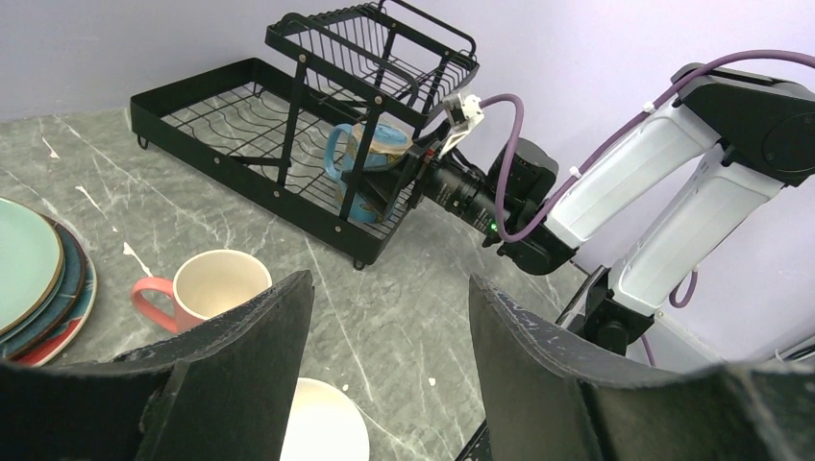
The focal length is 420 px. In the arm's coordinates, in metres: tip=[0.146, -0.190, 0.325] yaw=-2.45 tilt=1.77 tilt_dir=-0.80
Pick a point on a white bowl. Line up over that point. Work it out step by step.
White bowl: pixel (327, 432)
Where the gripper would land: below the picture
Gap right in the picture ≈ 0.032 m
Gap up in the picture ≈ 0.071 m
Picture right, in the arm's axes = (cos(yaw), sin(yaw)) = (cos(-2.45), sin(-2.45)) = (-0.770, -0.638)
Picture up, in the arm's axes = (-sin(yaw), cos(yaw)) = (0.638, -0.770)
Move = gap right * picture right + gap up * picture up = 0.032 * (-0.770, -0.638) + 0.071 * (0.638, -0.770) = (0.021, -0.075) m
New position = tip + move = (0.146, -0.190) + (0.021, -0.075) = (0.167, -0.265) m
Length of the move = sqrt(0.021^2 + (-0.075)^2) = 0.078 m
Lined up before moving (within 0.02 m)? 0.078 >= 0.02, so no
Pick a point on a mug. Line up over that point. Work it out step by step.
Mug: pixel (222, 278)
Where the gripper would land: below the picture
Gap right in the picture ≈ -0.100 m
Gap up in the picture ≈ 0.182 m
Picture right, in the arm's axes = (cos(yaw), sin(yaw)) = (cos(-2.45), sin(-2.45)) = (-0.770, -0.638)
Picture up, in the arm's axes = (-sin(yaw), cos(yaw)) = (0.638, -0.770)
Move = gap right * picture right + gap up * picture up = -0.100 * (-0.770, -0.638) + 0.182 * (0.638, -0.770) = (0.193, -0.076) m
New position = tip + move = (0.146, -0.190) + (0.193, -0.076) = (0.339, -0.266) m
Length of the move = sqrt(0.193^2 + (-0.076)^2) = 0.207 m
Lined up before moving (within 0.02 m)? 0.207 >= 0.02, so no
